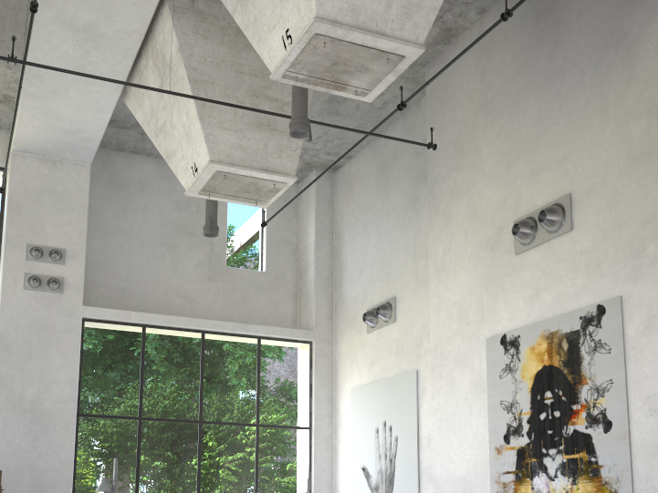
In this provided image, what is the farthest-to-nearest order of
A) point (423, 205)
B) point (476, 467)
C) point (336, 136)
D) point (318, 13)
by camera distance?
point (336, 136)
point (423, 205)
point (476, 467)
point (318, 13)

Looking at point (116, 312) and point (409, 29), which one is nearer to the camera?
point (409, 29)

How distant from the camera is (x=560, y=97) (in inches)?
409

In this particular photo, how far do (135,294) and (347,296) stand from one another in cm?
415

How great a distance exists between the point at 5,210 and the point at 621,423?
11.2 metres

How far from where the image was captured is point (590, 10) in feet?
33.4

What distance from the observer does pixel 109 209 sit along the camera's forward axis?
15755 millimetres

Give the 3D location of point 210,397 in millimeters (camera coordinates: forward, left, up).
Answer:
(33245, 5016, -6367)

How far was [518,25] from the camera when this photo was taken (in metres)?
11.4

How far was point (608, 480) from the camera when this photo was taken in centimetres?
848

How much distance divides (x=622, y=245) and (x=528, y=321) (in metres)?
1.64

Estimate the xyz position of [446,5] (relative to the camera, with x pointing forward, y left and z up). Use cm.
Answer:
(1206, -163, 333)

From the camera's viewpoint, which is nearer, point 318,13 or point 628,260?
point 318,13

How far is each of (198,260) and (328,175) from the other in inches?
129

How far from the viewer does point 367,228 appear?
15574 millimetres

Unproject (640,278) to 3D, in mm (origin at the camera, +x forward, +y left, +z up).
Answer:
(8677, -3252, -355)

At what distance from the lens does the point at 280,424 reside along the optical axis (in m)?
37.4

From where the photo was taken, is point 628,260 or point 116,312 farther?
point 116,312

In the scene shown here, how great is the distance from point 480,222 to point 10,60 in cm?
635

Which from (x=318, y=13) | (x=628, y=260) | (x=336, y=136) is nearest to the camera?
(x=318, y=13)

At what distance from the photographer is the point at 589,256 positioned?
9.42 meters

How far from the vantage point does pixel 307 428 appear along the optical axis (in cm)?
1540

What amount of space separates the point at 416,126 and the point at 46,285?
23.1ft
